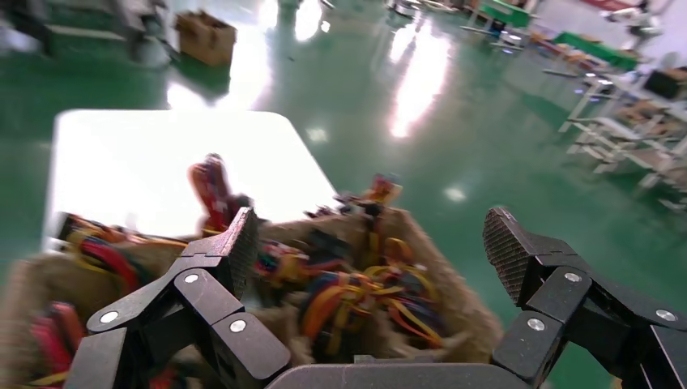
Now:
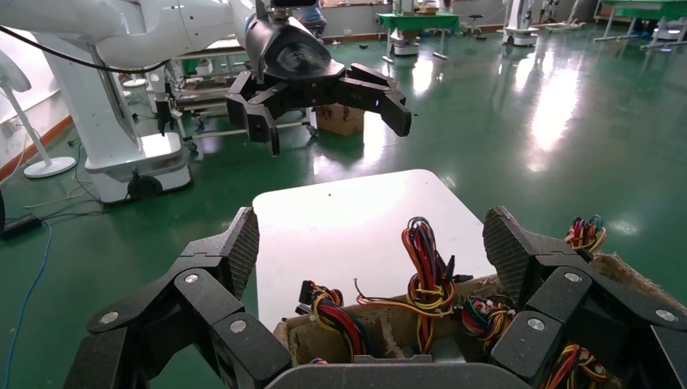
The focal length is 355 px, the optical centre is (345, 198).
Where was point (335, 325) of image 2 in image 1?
[104, 265]
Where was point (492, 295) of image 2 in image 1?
[289, 239]
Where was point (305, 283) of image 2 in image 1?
[63, 215]
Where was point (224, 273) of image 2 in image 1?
on the gripper
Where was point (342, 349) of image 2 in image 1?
[111, 291]
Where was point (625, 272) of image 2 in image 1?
[410, 227]
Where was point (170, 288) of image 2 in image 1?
on the gripper
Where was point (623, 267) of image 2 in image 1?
[410, 222]
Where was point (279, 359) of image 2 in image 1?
on the gripper
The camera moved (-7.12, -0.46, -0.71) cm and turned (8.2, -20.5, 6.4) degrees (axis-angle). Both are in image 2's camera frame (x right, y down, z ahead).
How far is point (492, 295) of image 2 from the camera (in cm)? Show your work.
Match in image 1: (289, 239)
Lens distortion: small
Corrected for the turn = (289, 239) rotated by (-8.2, 20.5, -6.4) degrees = (426, 292)
Disparity in x = 426 - 492 = -66 px
Pixels from centre = 426 - 345 = 81 px
Depth = (focal length × move right - pixels from centre × move ahead) / disparity = (355 × (-7.12) - 81 × (-0.71)) / (-66) = (-2527.6 - (-57.51)) / (-66) = -2470.09 / (-66) = 37.4 cm
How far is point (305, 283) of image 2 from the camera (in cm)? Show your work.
Match in image 1: (63, 215)
Lens distortion: small
Corrected for the turn = (63, 215) rotated by (-8.2, 20.5, -6.4) degrees = (232, 280)
Disparity in x = 232 - 305 = -73 px
Pixels from centre = 232 - 345 = -113 px
Depth = (focal length × move right - pixels from centre × move ahead) / disparity = (355 × (-7.12) - (-113) × (-0.71)) / (-73) = (-2527.6 - 80.23) / (-73) = -2607.83 / (-73) = 35.7 cm
